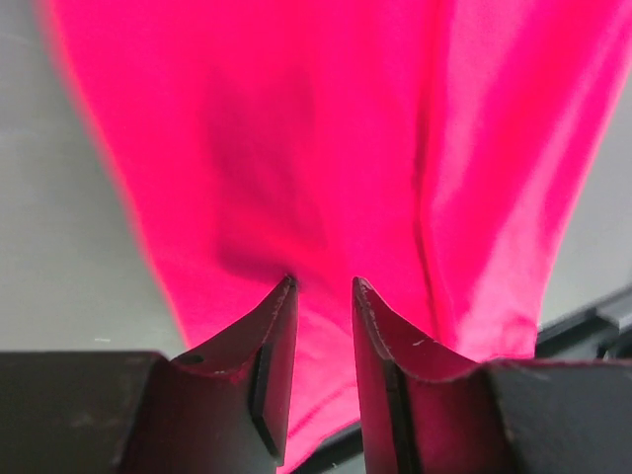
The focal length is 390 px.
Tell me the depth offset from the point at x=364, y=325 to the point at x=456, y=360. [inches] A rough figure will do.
Approximately -1 in.
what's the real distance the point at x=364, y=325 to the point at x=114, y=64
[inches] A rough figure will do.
Approximately 4 in.
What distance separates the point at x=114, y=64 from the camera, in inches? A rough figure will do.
Approximately 4 in.
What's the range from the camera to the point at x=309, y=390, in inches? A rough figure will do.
Approximately 7 in.
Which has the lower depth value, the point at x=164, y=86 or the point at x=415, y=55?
The point at x=164, y=86.
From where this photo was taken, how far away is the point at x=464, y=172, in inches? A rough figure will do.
Approximately 7 in.
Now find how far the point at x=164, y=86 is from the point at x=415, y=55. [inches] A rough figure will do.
Approximately 3 in.
